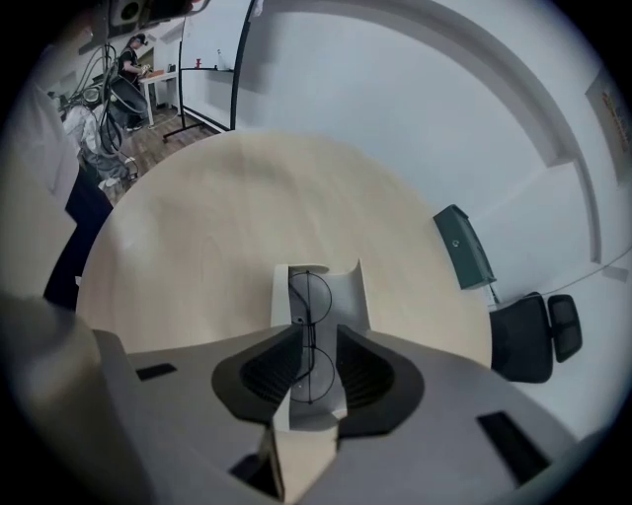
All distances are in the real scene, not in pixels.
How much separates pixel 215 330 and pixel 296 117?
1.177 m

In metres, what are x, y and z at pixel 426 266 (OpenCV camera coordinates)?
(0.228, 0.031, 0.275)

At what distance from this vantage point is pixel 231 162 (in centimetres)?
22.1

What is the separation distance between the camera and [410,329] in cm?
19.1

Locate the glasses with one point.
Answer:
(310, 292)

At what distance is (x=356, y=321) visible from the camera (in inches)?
6.54

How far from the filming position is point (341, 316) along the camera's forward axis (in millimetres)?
163

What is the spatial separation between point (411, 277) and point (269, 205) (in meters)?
0.267

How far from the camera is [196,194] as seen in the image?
17.0 centimetres

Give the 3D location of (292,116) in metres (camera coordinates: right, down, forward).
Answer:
(-0.170, -0.911, 0.790)

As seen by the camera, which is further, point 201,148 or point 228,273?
point 201,148

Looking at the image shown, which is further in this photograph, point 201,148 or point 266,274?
point 201,148

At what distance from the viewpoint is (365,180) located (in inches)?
13.58

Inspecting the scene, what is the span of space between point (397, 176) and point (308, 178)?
1.281ft

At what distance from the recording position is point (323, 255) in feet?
0.645

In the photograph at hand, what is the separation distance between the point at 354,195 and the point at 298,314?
0.817ft

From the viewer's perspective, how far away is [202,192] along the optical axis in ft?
0.576

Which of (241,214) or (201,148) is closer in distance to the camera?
(241,214)
